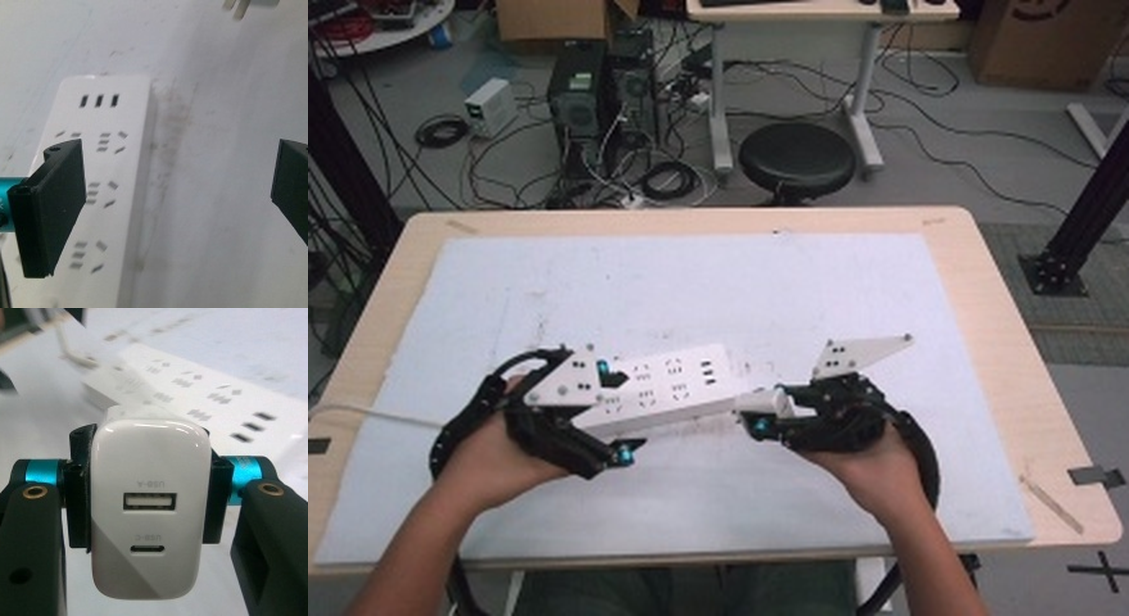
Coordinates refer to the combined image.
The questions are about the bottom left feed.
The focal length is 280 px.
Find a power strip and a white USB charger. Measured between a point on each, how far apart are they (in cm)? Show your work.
Power strip: pixel (208, 398), depth ≈ 23.8 cm
White USB charger: pixel (150, 506), depth ≈ 8.4 cm
Offset across the image ≈ 9.7 cm
Depth offset = 23.8 - 8.4 = 15.4 cm
Total distance = √(offset across the image² + depth offset²) = √(9.7² + 15.4²) = 18.2 cm
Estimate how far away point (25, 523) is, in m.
0.065
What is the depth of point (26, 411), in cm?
35.1
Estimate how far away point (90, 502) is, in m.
0.086
